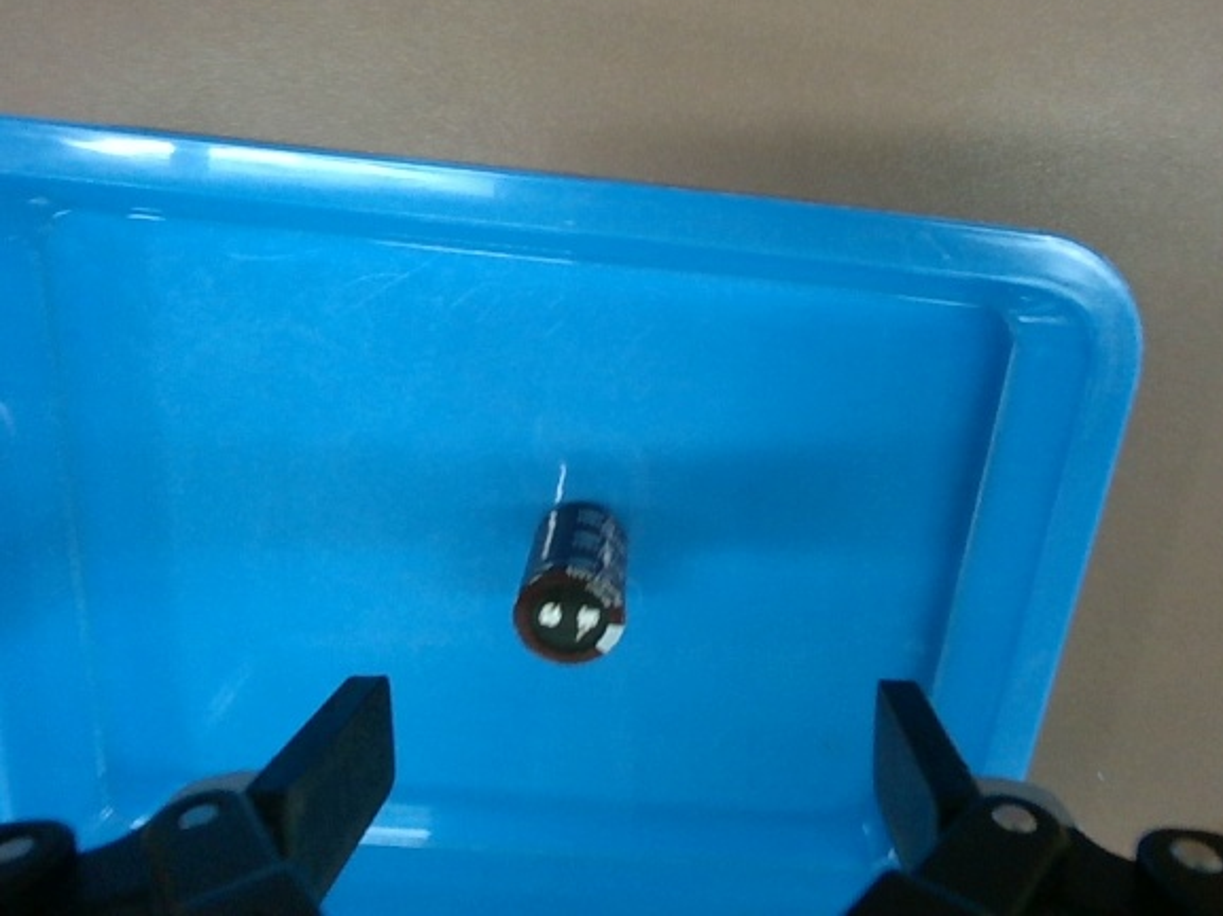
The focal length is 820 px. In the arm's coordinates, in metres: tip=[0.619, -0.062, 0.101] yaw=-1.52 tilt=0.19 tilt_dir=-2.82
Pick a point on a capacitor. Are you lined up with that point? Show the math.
Capacitor: at (573, 584)
Where the gripper would land: (635, 521)
Error right in the image ≈ -0.016 m
Error up in the image ≈ 0.003 m
Image right, in the arm's axes = (cos(yaw), sin(yaw)) = (cos(-1.52), sin(-1.52)) = (0.051, -0.999)
Image up, in the arm's axes = (-sin(yaw), cos(yaw)) = (0.999, 0.051)
Move = error right × image right + error up × image up = -0.016 × (0.051, -0.999) + 0.003 × (0.999, 0.051) = (0.002, 0.016) m
Goal = tip + move = (0.619, -0.062) + (0.002, 0.016) = (0.621, -0.046) m
Distance to move = √(0.002² + 0.016²) = 0.016 m
Lined up (within 0.02 m)? 0.016 < 0.02, so yes
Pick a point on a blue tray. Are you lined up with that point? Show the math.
Blue tray: at (804, 431)
Where the gripper would land: (635, 521)
Error right in the image ≈ 0.055 m
Error up in the image ≈ 0.028 m
Image right, in the arm's axes = (cos(yaw), sin(yaw)) = (cos(-1.52), sin(-1.52)) = (0.051, -0.999)
Image up, in the arm's axes = (-sin(yaw), cos(yaw)) = (0.999, 0.051)
Move = error right × image right + error up × image up = 0.055 × (0.051, -0.999) + 0.028 × (0.999, 0.051) = (0.031, -0.054) m
Goal = tip + move = (0.619, -0.062) + (0.031, -0.054) = (0.650, -0.116) m
Distance to move = √(0.031² + (-0.054)²) = 0.062 m
Lined up (within 0.02 m)? 0.062 ≥ 0.02, so no
